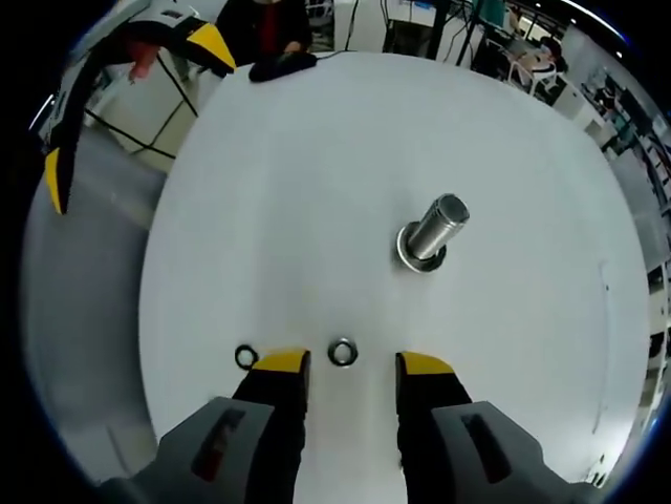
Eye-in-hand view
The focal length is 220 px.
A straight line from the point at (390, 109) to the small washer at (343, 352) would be 25 centimeters long.
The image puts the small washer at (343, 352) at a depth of 13 centimeters.
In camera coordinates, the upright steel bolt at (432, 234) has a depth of 11 centimeters.
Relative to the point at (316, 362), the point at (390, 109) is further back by 8 centimeters.
